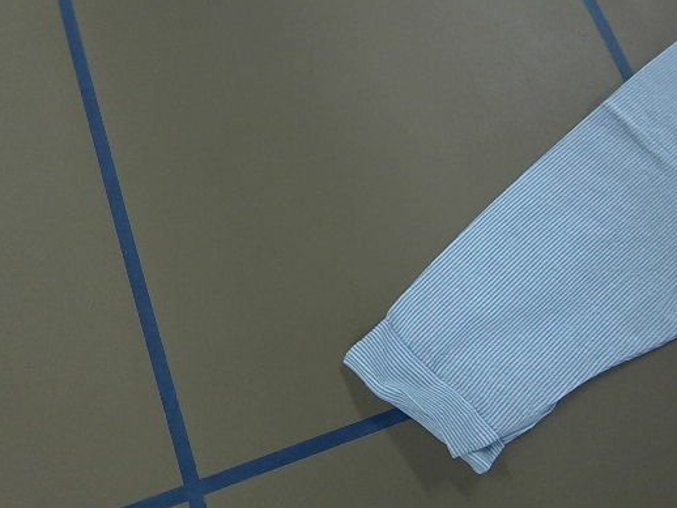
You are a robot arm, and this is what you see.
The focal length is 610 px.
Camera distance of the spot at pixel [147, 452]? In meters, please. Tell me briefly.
The depth is 0.387 m.
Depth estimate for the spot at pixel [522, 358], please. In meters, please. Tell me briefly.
Its depth is about 0.405 m.
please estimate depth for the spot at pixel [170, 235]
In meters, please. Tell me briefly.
0.424 m.
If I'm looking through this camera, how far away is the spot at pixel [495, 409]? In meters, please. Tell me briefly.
Close to 0.390 m.
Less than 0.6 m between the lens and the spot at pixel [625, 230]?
Yes.
